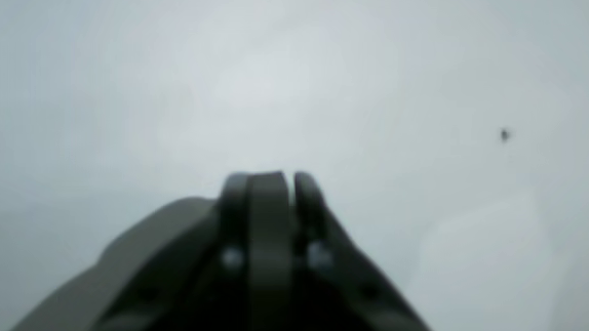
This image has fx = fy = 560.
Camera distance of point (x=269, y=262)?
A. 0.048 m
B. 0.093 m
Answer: B
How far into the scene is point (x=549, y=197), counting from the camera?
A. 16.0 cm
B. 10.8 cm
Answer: A
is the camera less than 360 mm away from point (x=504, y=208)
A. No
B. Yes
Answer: B
